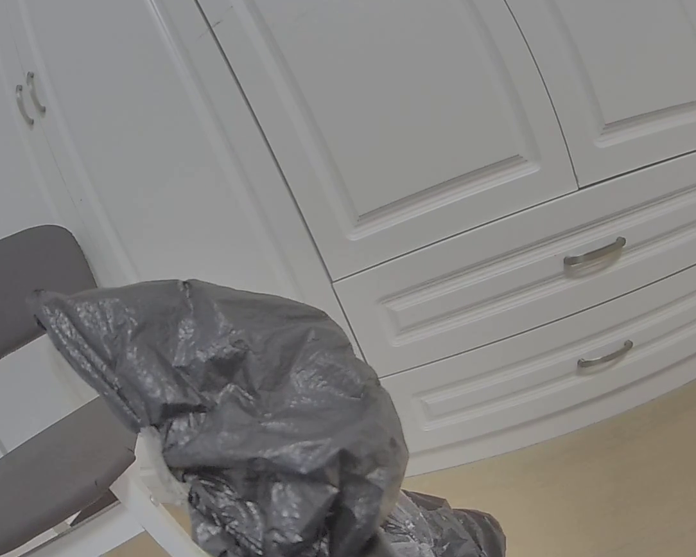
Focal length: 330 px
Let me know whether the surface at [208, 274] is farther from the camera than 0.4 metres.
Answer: yep
